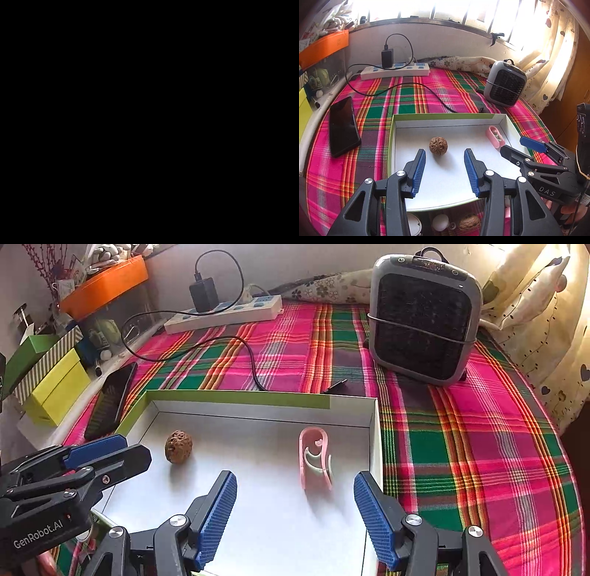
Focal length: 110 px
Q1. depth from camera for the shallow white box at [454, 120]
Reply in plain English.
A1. The depth of the shallow white box at [454, 120] is 21.3 centimeters.

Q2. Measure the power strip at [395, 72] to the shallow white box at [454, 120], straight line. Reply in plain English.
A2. As the crow flies, the power strip at [395, 72] to the shallow white box at [454, 120] is 27.0 centimeters.

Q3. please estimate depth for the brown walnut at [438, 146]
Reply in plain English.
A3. Relative to the camera, the brown walnut at [438, 146] sits at a depth of 16.3 centimeters.

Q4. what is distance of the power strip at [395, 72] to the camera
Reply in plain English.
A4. The distance from the camera to the power strip at [395, 72] is 32.2 centimeters.

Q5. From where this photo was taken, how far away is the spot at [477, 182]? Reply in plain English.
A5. From the lens, the spot at [477, 182] is about 7.1 centimeters away.

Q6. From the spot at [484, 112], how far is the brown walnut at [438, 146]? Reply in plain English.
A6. A string stretched from the spot at [484, 112] to the brown walnut at [438, 146] would measure 17.2 centimeters.

